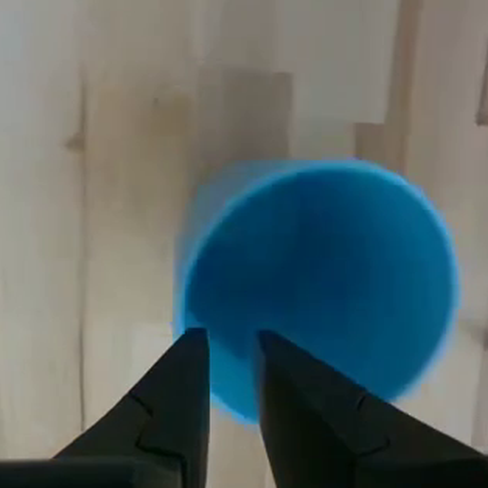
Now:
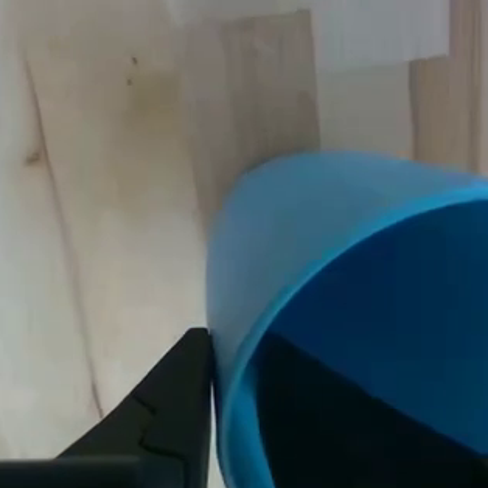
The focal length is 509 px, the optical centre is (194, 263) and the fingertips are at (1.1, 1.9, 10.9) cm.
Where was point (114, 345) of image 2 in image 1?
[104, 304]
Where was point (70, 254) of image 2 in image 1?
[85, 226]
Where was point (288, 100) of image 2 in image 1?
[268, 136]
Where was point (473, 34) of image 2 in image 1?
[402, 113]
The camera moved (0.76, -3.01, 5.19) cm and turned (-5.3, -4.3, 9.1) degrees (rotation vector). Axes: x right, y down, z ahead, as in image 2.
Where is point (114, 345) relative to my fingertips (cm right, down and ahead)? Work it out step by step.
Same point in image 1: (104, 304)
Lens distortion: small
Without the rotation = (104, 304) rotated by (5.3, 4.3, -9.1) degrees = (147, 267)
Parallax in y = 267 - 345 = -78 px
Pixels from centre = 267 - 263 = 4 px
Depth = (focal length · move down - pixels from centre · move ahead) / parallax = (509 · (-3.01) - 4 · 5.19) / (-78) = (-1532.09 - 20.76) / (-78) = -1552.85 / (-78) = 19.9 cm
Right of the camera = (x - centre x) · depth / focal length = (114 - 194) · 19.9 / 509 = -3.1 cm
Down from the camera = (y - centre y) · depth / focal length = (345 - 263) · 19.9 / 509 = 3.2 cm
From the fingertips = (right, down, depth) - fingertips = (-3.1, 3.2, 19.9) - (1.1, 1.9, 10.9) = (-4.2, 1.3, 9.0) cm
Would closing now pinch that exact spot? no
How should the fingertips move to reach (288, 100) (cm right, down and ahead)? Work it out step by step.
Same point in image 1: (268, 136)
Lens distortion: small
Without the rotation = (268, 136) rotated by (5.3, 4.3, -9.1) degrees = (284, 69)
Parallax in y = 69 - 100 = -31 px
Pixels from centre = 69 - 263 = -194 px
Depth = (focal length · move down - pixels from centre · move ahead) / parallax = (509 · (-3.01) - (-194) · 5.19) / (-31) = (-1532.09 - (-1006.86)) / (-31) = -525.23 / (-31) = 16.9 cm
Right of the camera = (x - centre x) · depth / focal length = (288 - 194) · 16.9 / 509 = 3.1 cm
Down from the camera = (y - centre y) · depth / focal length = (100 - 263) · 16.9 / 509 = -5.4 cm
From the fingertips = (right, down, depth) - fingertips = (3.1, -5.4, 16.9) - (1.1, 1.9, 10.9) = (2.0, -7.3, 6.0) cm
Would closing now pinch that exact spot? no
